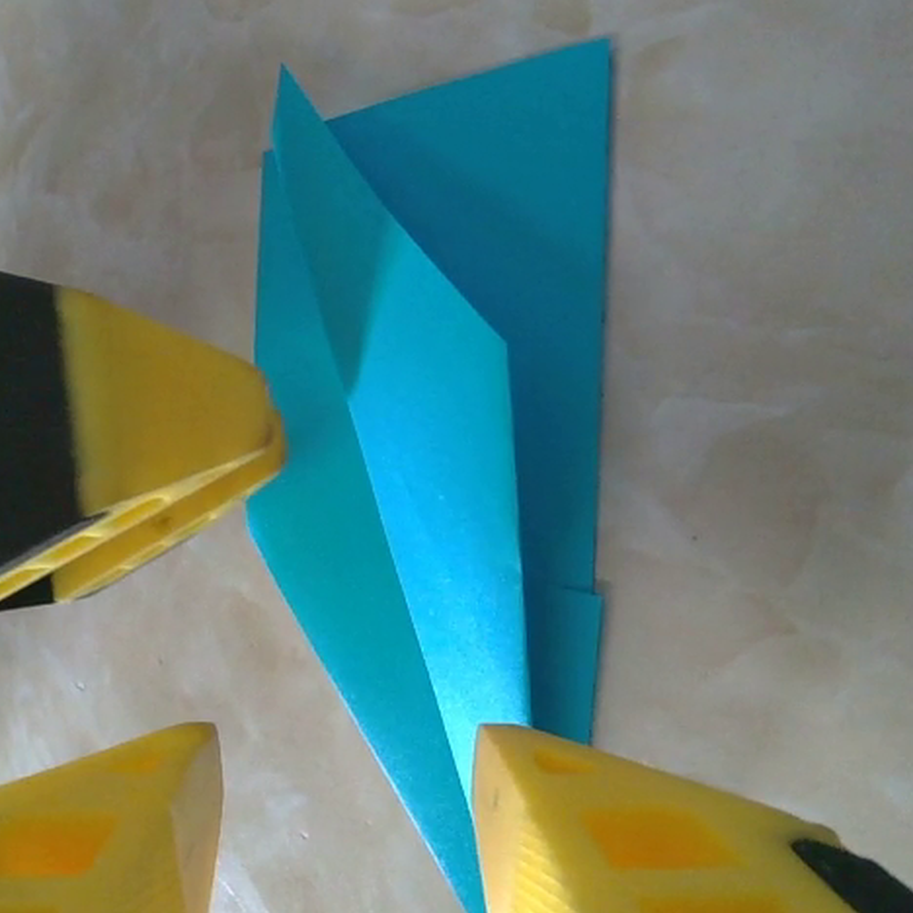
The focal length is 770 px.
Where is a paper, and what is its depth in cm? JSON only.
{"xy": [436, 229], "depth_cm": 16.6}
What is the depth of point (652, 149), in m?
0.136
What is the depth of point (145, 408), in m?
0.120
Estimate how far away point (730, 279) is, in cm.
12.8
